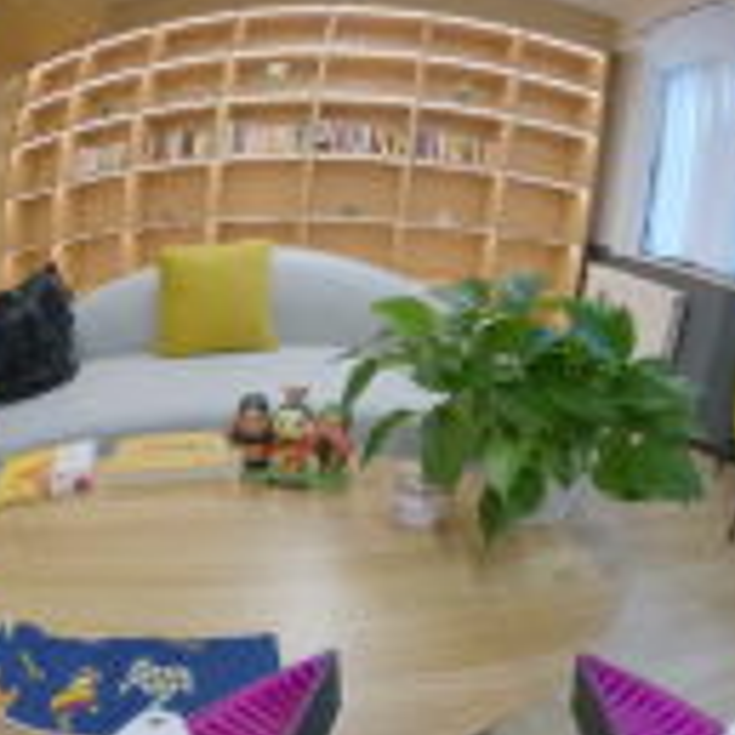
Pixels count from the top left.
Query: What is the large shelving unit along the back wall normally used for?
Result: It is used for storing and displaying books and decorations.
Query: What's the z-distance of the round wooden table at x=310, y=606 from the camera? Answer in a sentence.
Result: Along the camera's viewing axis, the round wooden table at x=310, y=606 is 0.49 m out.
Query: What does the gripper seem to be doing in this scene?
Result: Approaching items on a table
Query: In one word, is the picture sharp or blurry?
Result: Blurry
